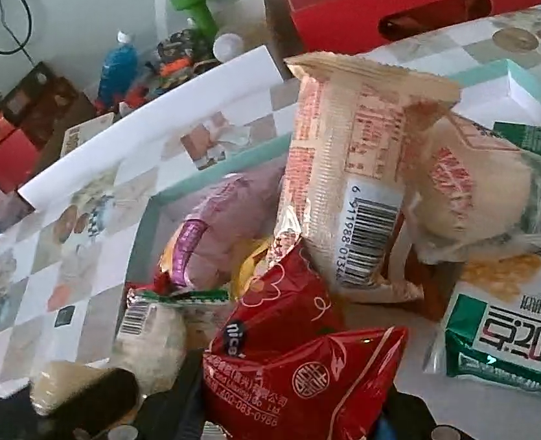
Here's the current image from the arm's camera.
| the green-white packet at (519,336) → the point at (389,173) length | 0.077 m |
| the point at (62,70) depth estimate | 0.692 m |
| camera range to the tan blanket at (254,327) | can't see any tan blanket |
| the pink packet at (208,213) distance from lens | 0.230 m |
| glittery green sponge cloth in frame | no |
